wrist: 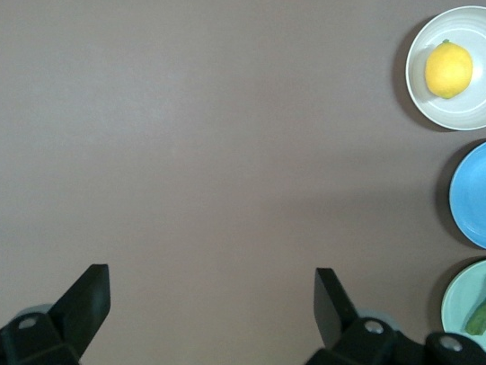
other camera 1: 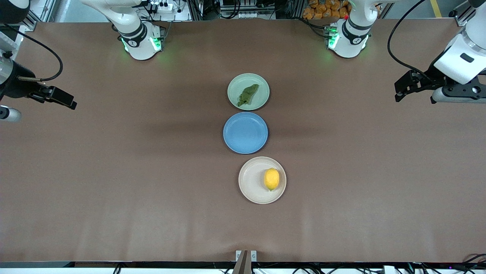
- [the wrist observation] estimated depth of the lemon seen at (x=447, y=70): 524 millimeters
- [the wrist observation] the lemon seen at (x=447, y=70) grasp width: 68 millimeters
